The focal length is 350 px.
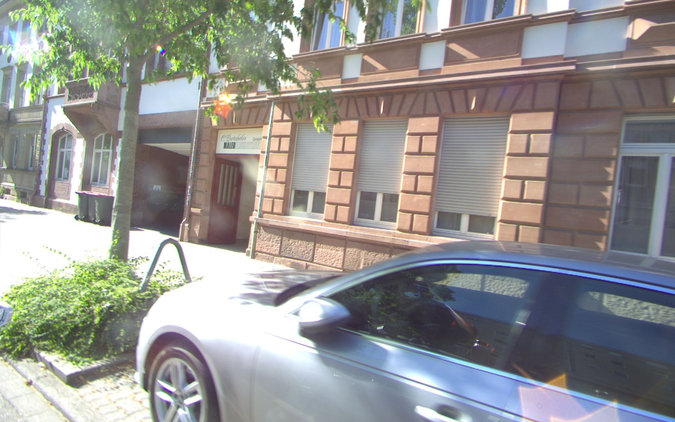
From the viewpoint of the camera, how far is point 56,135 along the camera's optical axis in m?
16.3

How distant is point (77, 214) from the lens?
1457cm

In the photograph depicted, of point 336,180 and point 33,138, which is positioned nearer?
point 336,180

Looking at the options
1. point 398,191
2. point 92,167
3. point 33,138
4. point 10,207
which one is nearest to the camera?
point 398,191

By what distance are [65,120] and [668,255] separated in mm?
21015

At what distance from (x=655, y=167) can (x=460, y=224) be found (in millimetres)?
3228

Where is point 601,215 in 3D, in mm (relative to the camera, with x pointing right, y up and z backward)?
(4143, 74, -5475)

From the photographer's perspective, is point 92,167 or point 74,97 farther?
point 92,167

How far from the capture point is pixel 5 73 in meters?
20.4

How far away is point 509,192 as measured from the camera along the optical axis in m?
6.05

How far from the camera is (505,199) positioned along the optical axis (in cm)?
611

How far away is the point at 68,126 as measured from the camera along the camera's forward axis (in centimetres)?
1562

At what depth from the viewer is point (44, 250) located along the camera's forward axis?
7.52 metres

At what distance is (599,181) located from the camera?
18.1ft

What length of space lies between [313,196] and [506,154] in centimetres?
433

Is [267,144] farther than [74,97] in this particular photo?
No

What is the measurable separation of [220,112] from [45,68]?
2.15 metres

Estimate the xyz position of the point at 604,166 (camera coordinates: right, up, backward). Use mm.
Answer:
(4196, 813, -5482)

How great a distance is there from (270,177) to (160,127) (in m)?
5.58

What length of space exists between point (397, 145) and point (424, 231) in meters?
1.91

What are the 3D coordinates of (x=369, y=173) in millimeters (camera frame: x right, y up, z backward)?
(681, 1000, -7710)

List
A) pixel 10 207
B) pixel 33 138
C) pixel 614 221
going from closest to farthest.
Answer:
1. pixel 614 221
2. pixel 10 207
3. pixel 33 138

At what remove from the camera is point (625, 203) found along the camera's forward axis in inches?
234
